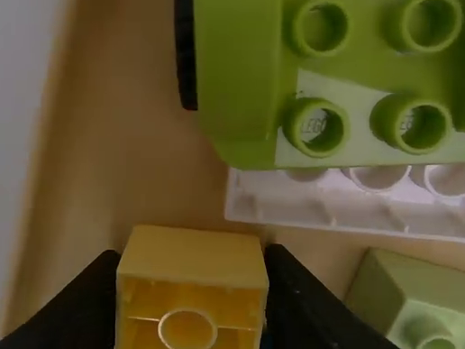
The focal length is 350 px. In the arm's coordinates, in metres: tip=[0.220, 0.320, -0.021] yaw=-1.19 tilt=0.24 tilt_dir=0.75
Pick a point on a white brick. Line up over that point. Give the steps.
White brick: at (364, 208)
Going straight down, the gripper lands at: (193, 267)
Error right in the picture: about 0.044 m
Error up in the picture: about 0.017 m
Picture right, in the arm's axes = (cos(yaw), sin(yaw)) = (cos(-1.19), sin(-1.19)) = (0.372, -0.928)
Picture up, in the arm's axes = (-sin(yaw), cos(yaw)) = (0.928, 0.372)
Move = error right * picture right + error up * picture up = 0.044 * (0.372, -0.928) + 0.017 * (0.928, 0.372) = (0.032, -0.035) m
Goal = tip + move = (0.220, 0.320) + (0.032, -0.035) = (0.252, 0.285) m
Length of the move = sqrt(0.032^2 + (-0.035)^2) = 0.047 m
Already lined up (within 0.02 m)? 0.047 >= 0.02, so no
